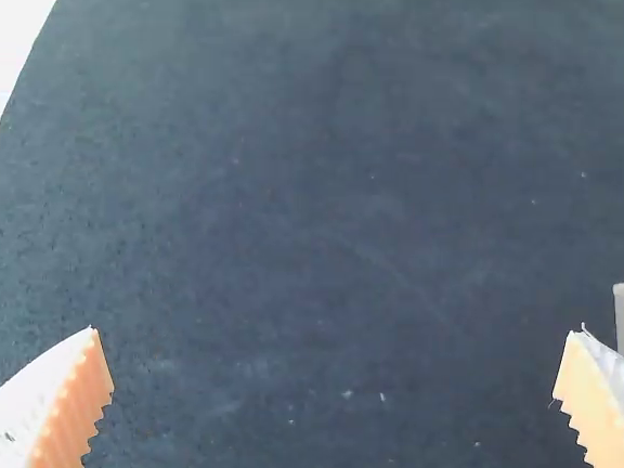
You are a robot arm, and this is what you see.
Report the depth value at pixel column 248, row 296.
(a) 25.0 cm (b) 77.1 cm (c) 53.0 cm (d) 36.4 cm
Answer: d
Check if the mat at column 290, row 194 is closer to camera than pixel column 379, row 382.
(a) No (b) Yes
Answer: a
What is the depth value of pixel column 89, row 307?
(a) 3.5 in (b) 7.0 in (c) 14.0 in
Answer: c
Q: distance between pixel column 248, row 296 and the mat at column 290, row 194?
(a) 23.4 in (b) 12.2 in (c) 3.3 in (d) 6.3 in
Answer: c
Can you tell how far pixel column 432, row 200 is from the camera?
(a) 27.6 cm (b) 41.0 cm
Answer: b
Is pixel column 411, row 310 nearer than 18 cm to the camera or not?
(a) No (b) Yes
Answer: a
